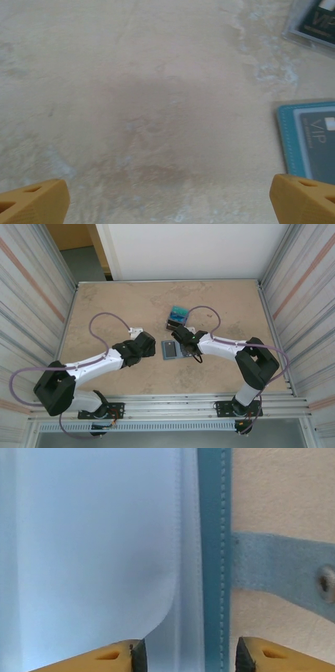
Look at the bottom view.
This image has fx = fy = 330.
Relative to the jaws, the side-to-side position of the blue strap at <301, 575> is 0.03 metres to the right.
